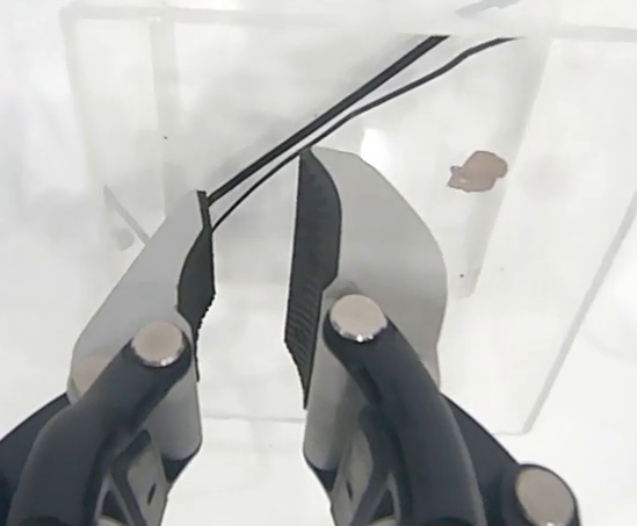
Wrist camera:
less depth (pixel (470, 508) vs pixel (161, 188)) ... pixel (470, 508)
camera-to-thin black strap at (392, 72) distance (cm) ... 12.3
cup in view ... NO.
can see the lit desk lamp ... NO.
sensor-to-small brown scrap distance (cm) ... 14.6
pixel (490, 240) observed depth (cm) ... 16.1
